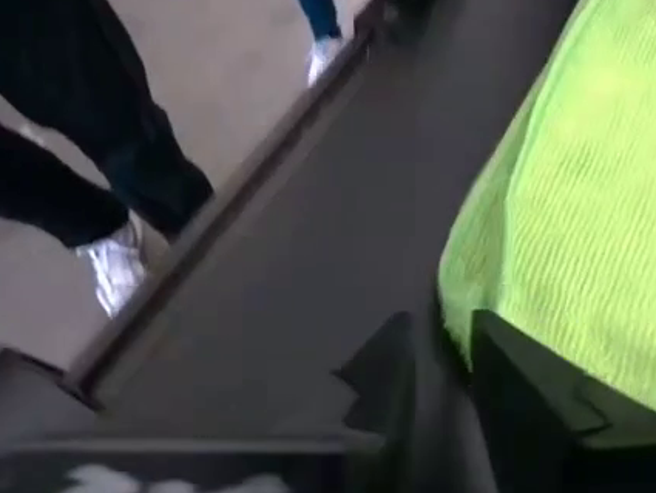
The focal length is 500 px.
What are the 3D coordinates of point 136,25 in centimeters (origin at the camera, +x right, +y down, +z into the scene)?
(-53.1, -62.0, 147.7)

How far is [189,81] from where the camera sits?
4.391 ft

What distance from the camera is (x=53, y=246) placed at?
1.196 metres

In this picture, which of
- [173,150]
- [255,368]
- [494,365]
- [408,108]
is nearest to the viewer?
[494,365]

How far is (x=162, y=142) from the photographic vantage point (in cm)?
85.9

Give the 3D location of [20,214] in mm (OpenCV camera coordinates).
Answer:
(-496, -53, 883)

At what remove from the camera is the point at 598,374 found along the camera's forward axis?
128 mm

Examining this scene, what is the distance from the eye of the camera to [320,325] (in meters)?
0.149

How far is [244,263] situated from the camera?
162mm

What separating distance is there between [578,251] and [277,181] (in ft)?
0.330

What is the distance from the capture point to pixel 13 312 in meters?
1.127

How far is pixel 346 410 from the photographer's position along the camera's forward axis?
0.205 feet

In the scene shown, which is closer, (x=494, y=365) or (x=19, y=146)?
(x=494, y=365)

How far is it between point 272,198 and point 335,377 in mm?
107

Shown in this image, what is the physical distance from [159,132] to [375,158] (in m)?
0.749

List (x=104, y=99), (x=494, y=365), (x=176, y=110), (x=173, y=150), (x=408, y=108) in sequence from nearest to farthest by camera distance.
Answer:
1. (x=494, y=365)
2. (x=408, y=108)
3. (x=104, y=99)
4. (x=173, y=150)
5. (x=176, y=110)

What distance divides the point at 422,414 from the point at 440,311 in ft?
0.098

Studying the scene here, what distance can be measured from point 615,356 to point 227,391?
108 millimetres

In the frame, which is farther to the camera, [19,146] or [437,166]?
[19,146]

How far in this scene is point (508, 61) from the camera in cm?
18.5

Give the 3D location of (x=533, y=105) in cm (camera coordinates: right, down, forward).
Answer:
(6.8, -4.7, 15.9)

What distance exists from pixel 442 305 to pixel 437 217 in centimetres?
3.1

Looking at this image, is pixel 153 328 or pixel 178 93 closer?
pixel 153 328
